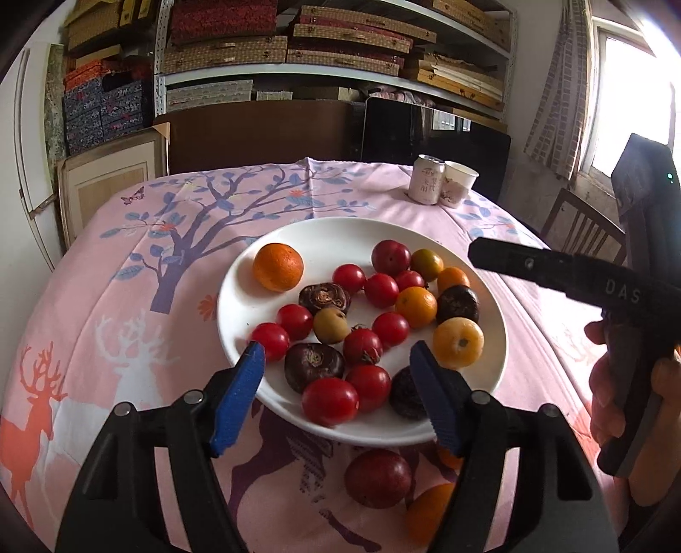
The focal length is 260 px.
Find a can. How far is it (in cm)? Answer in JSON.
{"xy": [424, 191], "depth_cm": 46.3}
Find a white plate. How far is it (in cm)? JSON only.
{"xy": [327, 243], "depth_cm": 29.8}
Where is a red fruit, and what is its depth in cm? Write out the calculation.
Pixel: (391, 258)
Edge pixels: (372, 253), (410, 262)
Size in the image = √((410 - 372)² + (262 - 253)²) = 39 px
Real size ≈ 4.0 cm
Distance from the camera = focal length · real size / size in the image = 260 · 4.0 / 39 = 26.7 cm
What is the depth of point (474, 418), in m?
0.065
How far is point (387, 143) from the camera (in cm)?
105.7
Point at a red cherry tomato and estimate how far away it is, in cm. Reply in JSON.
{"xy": [330, 400], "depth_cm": 13.4}
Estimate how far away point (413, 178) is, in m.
0.470
